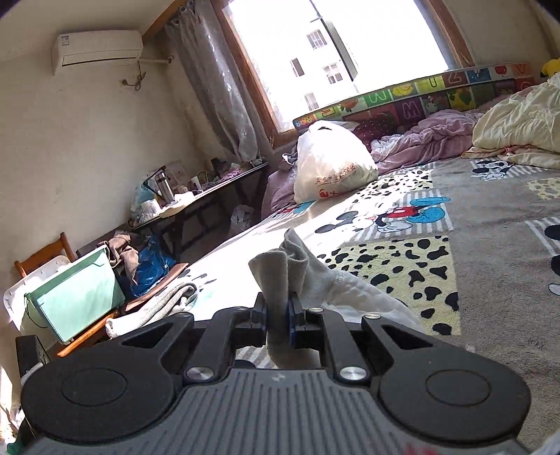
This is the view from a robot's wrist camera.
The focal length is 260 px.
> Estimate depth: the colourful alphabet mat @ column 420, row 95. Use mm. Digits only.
1154
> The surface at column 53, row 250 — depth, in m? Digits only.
1.092
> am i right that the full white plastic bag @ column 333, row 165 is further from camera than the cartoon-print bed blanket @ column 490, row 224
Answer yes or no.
Yes
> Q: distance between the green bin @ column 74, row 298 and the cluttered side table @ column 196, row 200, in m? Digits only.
0.807
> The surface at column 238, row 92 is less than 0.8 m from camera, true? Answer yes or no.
No
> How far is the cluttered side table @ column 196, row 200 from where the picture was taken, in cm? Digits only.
133.2
